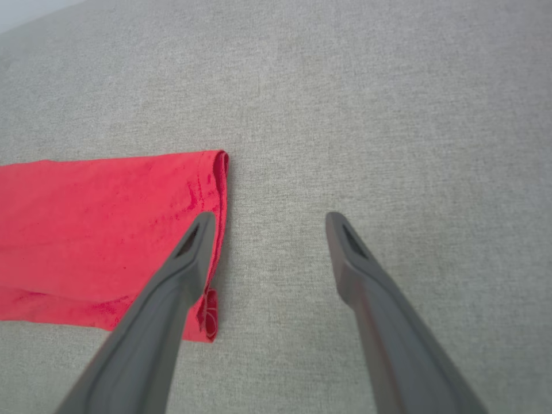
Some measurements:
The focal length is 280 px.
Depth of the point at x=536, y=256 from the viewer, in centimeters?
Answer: About 15.8 cm.
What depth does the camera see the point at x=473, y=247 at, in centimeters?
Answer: About 16.6 cm.
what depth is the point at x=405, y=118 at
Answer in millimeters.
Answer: About 197 mm.
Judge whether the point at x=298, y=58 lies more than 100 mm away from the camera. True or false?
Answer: True.
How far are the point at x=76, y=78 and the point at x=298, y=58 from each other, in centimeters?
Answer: About 24.2 cm.
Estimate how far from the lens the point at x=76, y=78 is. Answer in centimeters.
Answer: About 29.1 cm.
